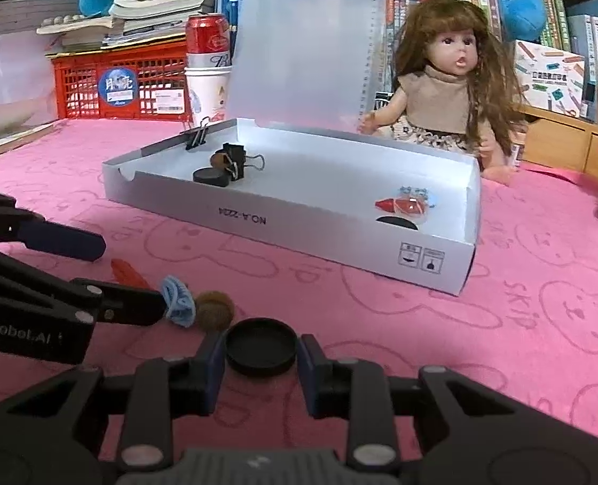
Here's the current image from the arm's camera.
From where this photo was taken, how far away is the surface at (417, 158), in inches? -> Close to 16.5 in.
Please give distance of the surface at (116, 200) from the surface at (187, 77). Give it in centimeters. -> approx 32.2 cm
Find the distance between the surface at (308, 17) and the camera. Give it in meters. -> 0.520 m from the camera.
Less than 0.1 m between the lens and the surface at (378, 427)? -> yes
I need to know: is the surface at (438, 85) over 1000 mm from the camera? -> no
